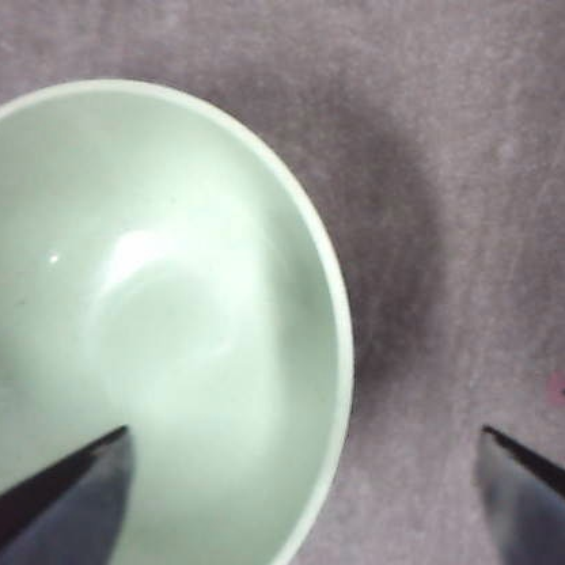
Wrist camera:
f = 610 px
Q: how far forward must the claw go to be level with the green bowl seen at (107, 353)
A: About 7.5 centimetres.
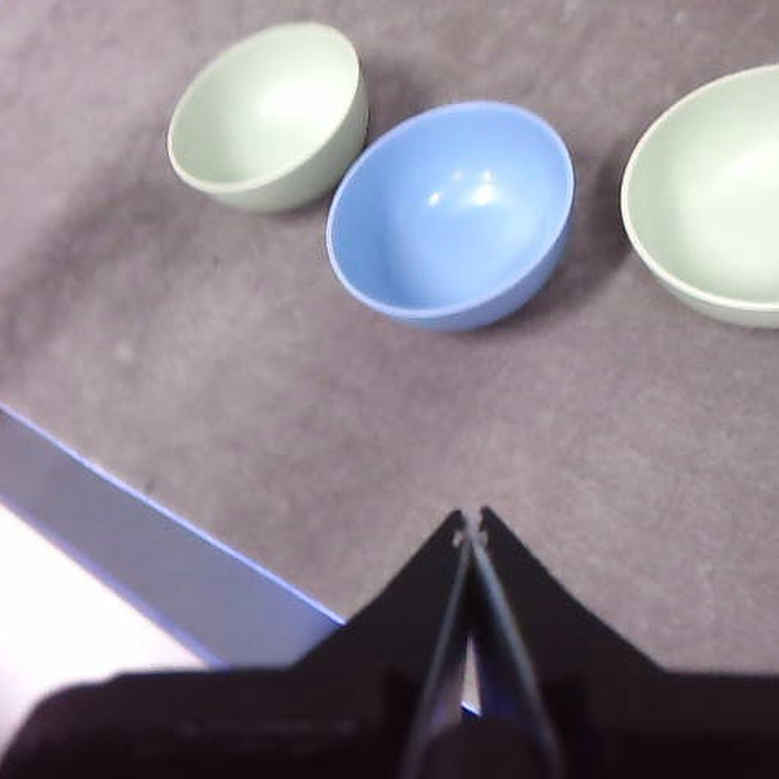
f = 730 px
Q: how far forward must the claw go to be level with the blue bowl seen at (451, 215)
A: About 33.6 centimetres.
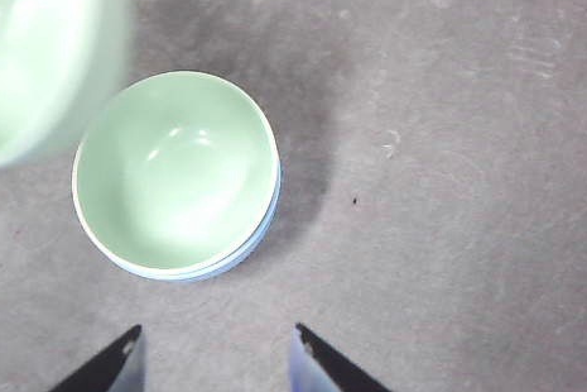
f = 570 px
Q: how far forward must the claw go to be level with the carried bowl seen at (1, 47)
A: About 26.6 centimetres.
